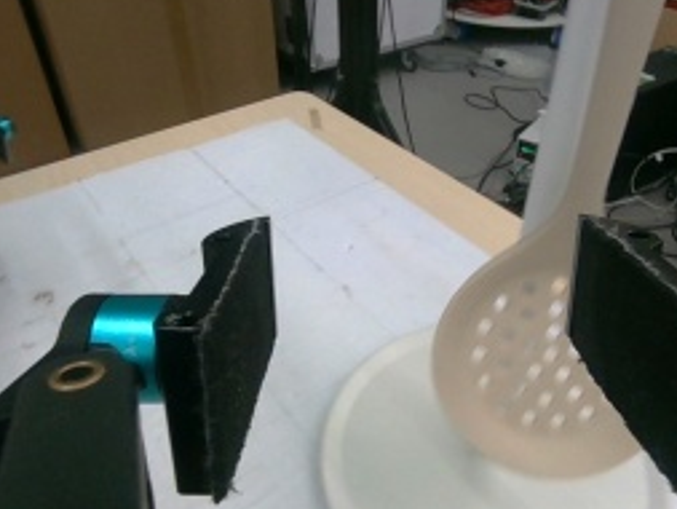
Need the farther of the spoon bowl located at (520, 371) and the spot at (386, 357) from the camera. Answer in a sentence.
Looking at the spoon bowl located at (520, 371) and the spot at (386, 357), the one further back is the spot at (386, 357).

